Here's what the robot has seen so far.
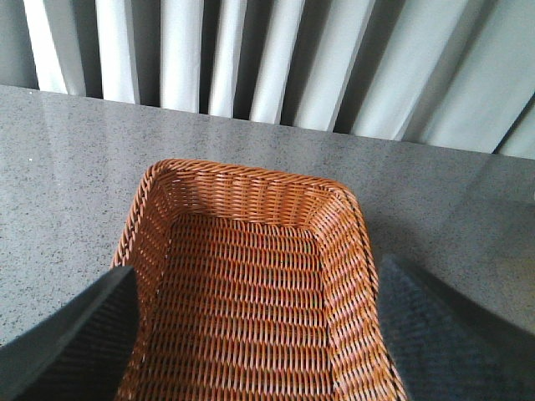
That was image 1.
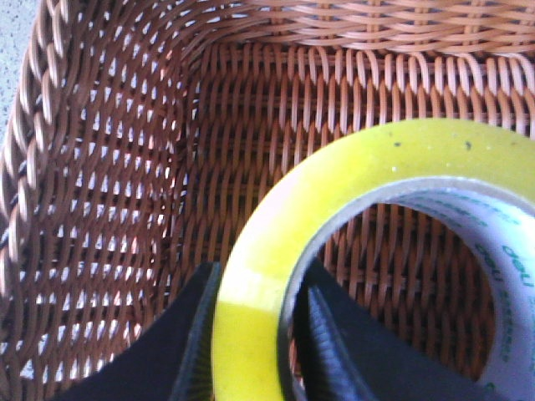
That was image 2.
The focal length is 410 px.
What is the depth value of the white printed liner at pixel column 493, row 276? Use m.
Looks like 0.140m.

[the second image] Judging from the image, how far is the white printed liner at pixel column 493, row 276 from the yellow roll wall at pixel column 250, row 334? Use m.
It comes to 0.096m.

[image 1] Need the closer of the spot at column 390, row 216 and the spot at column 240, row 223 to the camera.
That would be the spot at column 240, row 223.

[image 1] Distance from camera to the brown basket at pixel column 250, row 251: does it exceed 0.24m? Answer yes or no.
Yes.

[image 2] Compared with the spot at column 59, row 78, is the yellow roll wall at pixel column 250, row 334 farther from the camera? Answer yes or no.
No.

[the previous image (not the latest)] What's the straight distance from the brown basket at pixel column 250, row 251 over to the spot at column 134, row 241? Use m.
Best guess: 0.134m.

